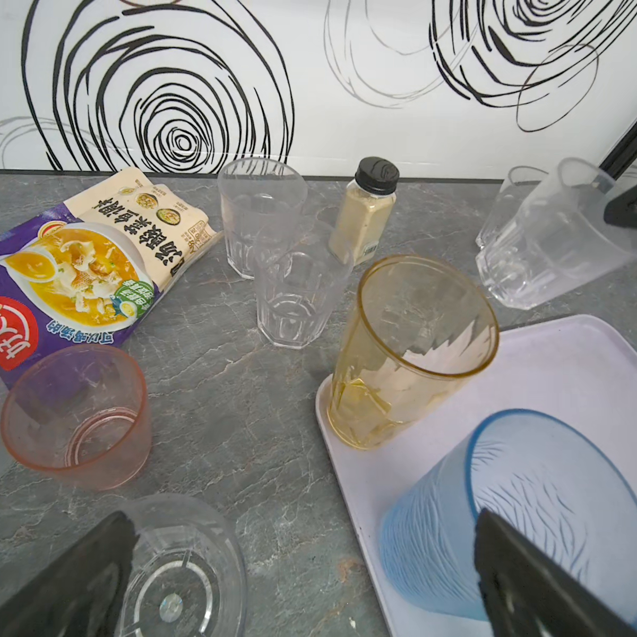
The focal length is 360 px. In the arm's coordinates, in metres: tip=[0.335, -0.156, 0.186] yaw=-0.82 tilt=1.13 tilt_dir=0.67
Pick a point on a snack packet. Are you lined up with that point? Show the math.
Snack packet: pixel (61, 284)
Where the gripper would land if lowered vertically: (253, 585)
Error right in the picture ≈ -0.188 m
Error up in the picture ≈ 0.207 m
Picture right, in the arm's axes = (cos(yaw), sin(yaw)) = (cos(-0.82), sin(-0.82)) = (0.682, -0.731)
Picture up, in the arm's axes = (-sin(yaw), cos(yaw)) = (0.731, 0.682)
Move = error right * picture right + error up * picture up = -0.188 * (0.682, -0.731) + 0.207 * (0.731, 0.682) = (0.023, 0.279) m
Goal = tip + move = (0.335, -0.156) + (0.023, 0.279) = (0.358, 0.123) m
Length of the move = sqrt(0.023^2 + 0.279^2) = 0.280 m
Lined up (within 0.02 m)? 0.280 >= 0.02, so no
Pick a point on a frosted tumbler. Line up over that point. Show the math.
Frosted tumbler: pixel (525, 470)
Where the gripper would land if lowered vertically: (253, 585)
Error right in the picture ≈ 0.141 m
Error up in the picture ≈ 0.044 m
Picture right, in the arm's axes = (cos(yaw), sin(yaw)) = (cos(-0.82), sin(-0.82)) = (0.682, -0.731)
Picture up, in the arm's axes = (-sin(yaw), cos(yaw)) = (0.731, 0.682)
Move = error right * picture right + error up * picture up = 0.141 * (0.682, -0.731) + 0.044 * (0.731, 0.682) = (0.128, -0.073) m
Goal = tip + move = (0.335, -0.156) + (0.128, -0.073) = (0.463, -0.229) m
Length of the move = sqrt(0.128^2 + (-0.073)^2) = 0.147 m
Lined up already (within 0.02 m)? 0.147 >= 0.02, so no
